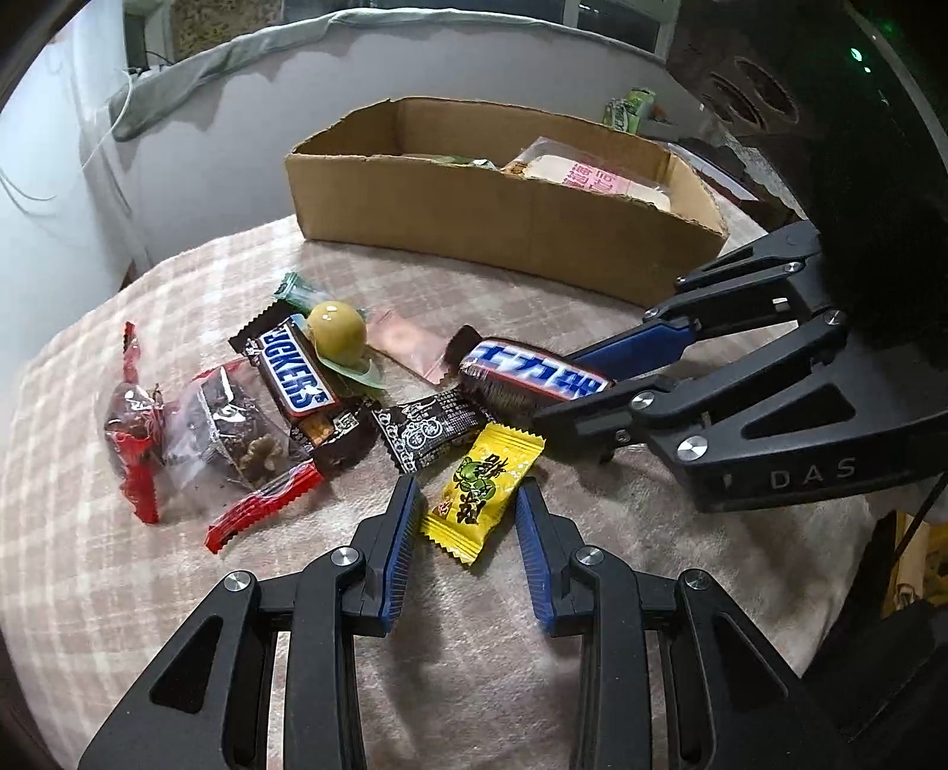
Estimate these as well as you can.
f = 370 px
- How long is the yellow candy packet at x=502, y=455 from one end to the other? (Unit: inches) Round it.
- 2 in
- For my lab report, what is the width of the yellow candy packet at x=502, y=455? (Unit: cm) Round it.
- 2 cm
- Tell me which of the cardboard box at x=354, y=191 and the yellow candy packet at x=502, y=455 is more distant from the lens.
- the cardboard box
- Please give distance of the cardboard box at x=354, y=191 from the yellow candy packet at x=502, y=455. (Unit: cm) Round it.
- 16 cm
